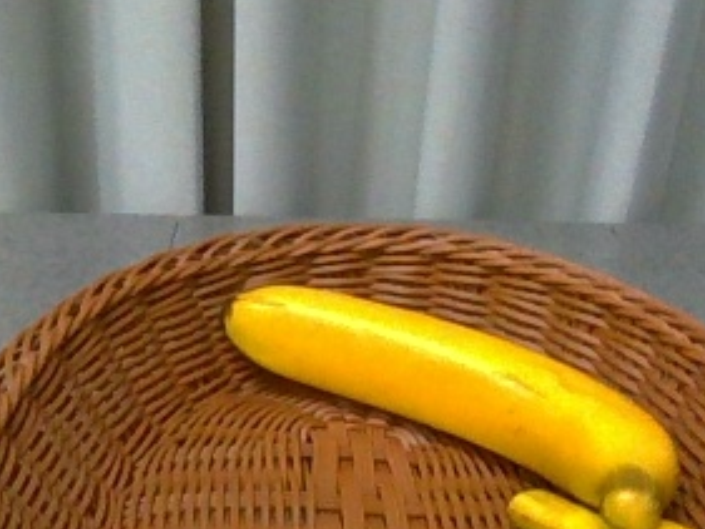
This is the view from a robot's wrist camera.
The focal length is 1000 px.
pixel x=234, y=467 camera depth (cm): 37.0
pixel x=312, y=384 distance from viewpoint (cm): 40.5
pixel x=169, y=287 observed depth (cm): 40.1
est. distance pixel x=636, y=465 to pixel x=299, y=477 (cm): 11.9
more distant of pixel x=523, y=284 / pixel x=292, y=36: pixel x=292, y=36
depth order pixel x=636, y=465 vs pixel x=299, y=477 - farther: pixel x=299, y=477
